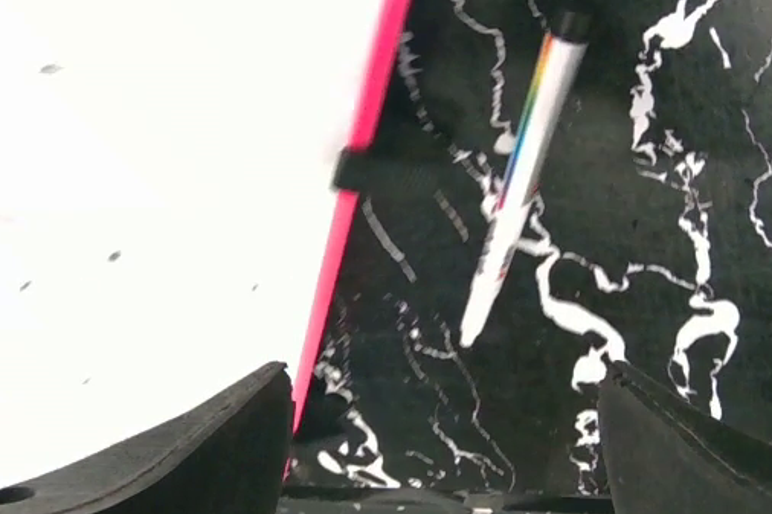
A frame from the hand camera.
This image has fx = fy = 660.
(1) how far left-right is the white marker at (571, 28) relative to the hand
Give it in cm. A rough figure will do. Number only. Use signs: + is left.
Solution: -4
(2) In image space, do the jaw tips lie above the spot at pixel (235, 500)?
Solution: yes
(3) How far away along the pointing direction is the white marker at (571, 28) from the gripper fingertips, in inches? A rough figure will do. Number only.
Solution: 3
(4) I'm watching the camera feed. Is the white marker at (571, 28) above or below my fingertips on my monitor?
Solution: above
